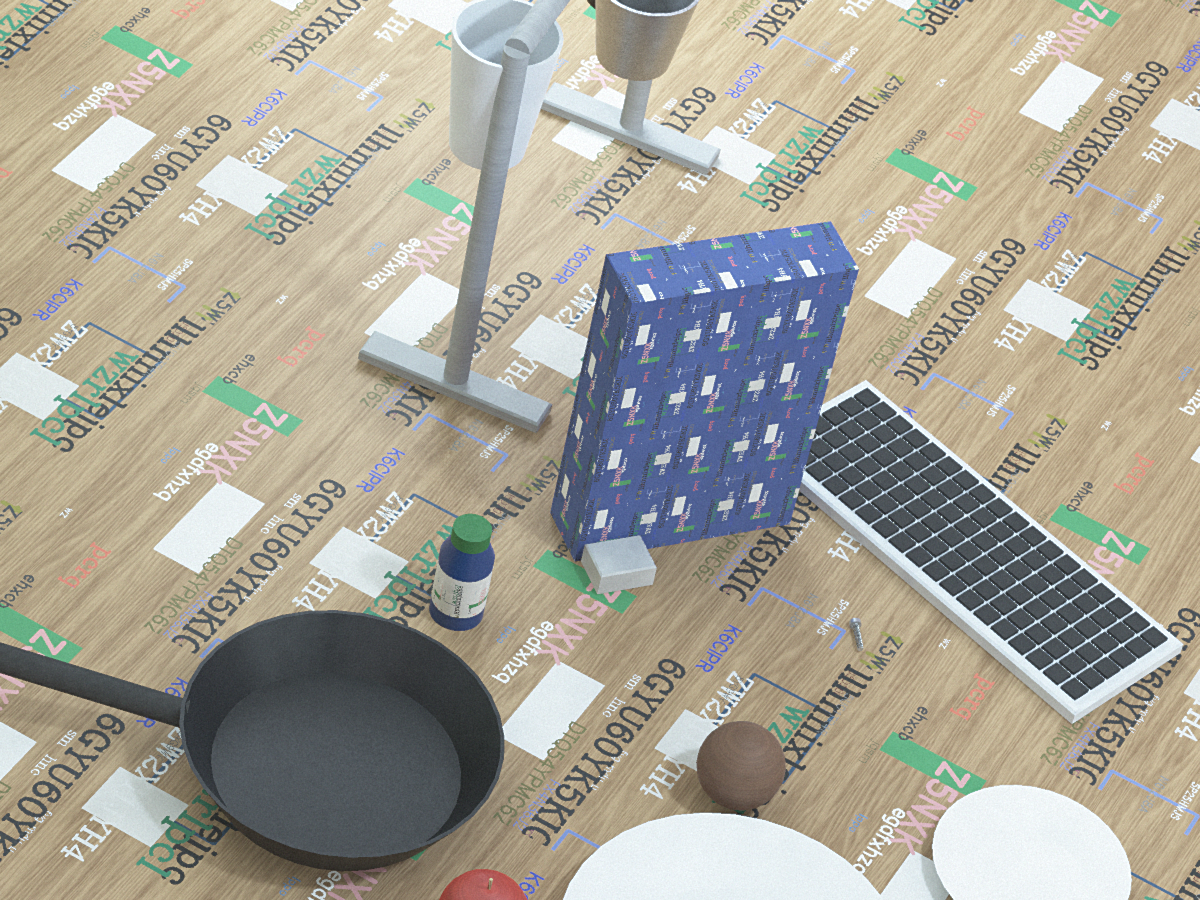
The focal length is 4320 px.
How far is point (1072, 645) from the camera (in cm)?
339.0
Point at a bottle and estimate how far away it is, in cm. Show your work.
Position in the image: (463, 574)
Edges: (437, 567), (490, 577)
Size in pixels = √((490 − 437)² + (577 − 567)²) = 54 px
Physical size ≈ 4.1 cm
Distance = focal length × physical size ÷ size in pixels = 4320 × 4.1 ÷ 54 = 328.0 cm
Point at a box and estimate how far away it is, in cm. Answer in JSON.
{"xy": [702, 386], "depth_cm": 329.5}
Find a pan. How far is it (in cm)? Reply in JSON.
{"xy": [321, 734], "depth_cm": 321.8}
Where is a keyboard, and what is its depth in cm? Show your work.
Position in the image: (978, 556)
Edges: (817, 425), (1129, 685)
Size in pixels = √((1129 − 817)² + (685 − 425)²) = 406 px
Physical size ≈ 34.3 cm
Distance = focal length × physical size ÷ size in pixels = 4320 × 34.3 ÷ 406 = 365.0 cm
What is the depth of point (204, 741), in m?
3.181
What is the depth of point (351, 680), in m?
3.261
